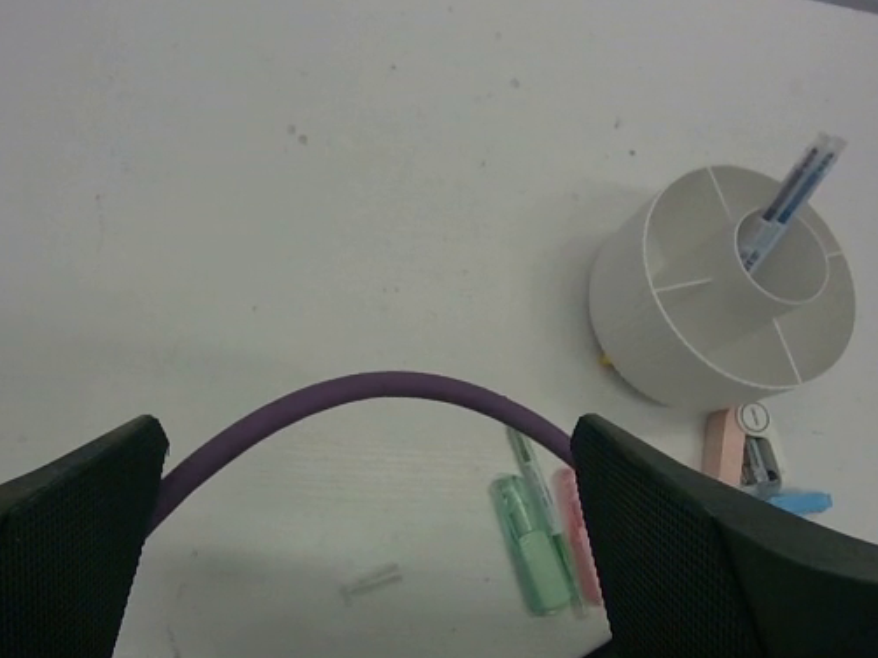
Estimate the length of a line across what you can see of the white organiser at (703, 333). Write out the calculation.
True span ≈ 16.4 cm
Edges: (603, 349), (832, 235)
Apparent span = sqrt((832 - 603)^2 + (349 - 235)^2) = 256 px
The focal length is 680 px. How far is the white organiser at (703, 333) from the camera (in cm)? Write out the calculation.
Distance from the camera = focal length * true span / apparent span = 680 * 16.4 / 256 = 43.6 cm
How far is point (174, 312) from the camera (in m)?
0.43
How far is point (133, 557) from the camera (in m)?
0.14
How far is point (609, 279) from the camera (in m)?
0.44
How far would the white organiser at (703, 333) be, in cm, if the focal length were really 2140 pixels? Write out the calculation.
Distance from the camera = focal length * true span / apparent span = 2140 * 16.4 / 256 = 137.1 cm
